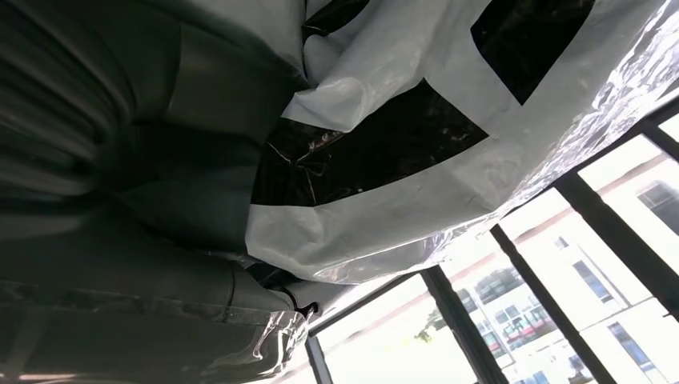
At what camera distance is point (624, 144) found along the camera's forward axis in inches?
85.81

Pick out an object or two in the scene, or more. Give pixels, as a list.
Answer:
- bag film (417, 144)
